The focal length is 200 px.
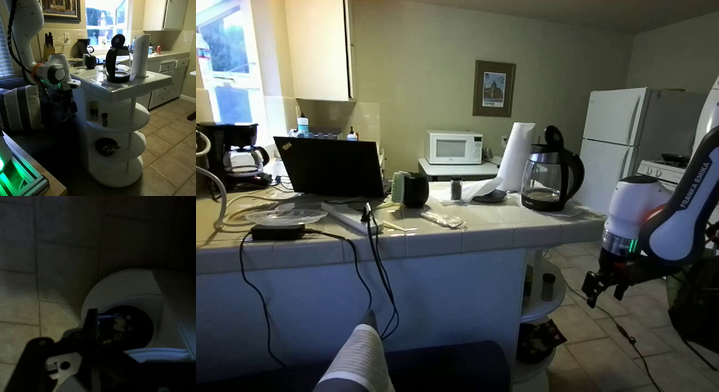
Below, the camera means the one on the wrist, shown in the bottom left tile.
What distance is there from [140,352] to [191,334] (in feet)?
0.438

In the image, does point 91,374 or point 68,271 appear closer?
point 91,374

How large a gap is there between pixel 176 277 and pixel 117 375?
2.651ft

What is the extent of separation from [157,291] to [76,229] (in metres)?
0.471

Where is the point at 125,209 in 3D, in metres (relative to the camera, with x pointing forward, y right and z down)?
(0.838, 0.119, -0.358)

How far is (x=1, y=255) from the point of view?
0.983 meters

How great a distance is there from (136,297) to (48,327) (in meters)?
0.670

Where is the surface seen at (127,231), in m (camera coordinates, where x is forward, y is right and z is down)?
(0.876, 0.131, -0.278)

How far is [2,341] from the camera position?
1.217 metres

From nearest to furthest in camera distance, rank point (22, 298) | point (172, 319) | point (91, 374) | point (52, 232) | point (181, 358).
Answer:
1. point (91, 374)
2. point (181, 358)
3. point (172, 319)
4. point (52, 232)
5. point (22, 298)

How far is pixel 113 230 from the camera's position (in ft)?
2.892

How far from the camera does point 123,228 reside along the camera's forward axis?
872 mm

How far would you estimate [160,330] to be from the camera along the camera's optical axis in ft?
2.029

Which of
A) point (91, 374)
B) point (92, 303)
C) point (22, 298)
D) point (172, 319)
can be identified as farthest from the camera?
point (22, 298)

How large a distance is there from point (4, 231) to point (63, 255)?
0.276 metres

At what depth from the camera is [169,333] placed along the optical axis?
522 mm

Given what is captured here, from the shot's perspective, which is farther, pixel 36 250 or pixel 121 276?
pixel 36 250

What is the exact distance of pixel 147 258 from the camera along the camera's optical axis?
91.8 centimetres

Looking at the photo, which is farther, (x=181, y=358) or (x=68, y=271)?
(x=68, y=271)

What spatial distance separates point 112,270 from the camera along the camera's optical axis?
962 millimetres

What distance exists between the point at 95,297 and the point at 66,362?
2.251 ft

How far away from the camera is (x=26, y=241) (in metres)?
0.940

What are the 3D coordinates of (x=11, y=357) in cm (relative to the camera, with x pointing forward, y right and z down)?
(126.5, -52.6, 38.9)
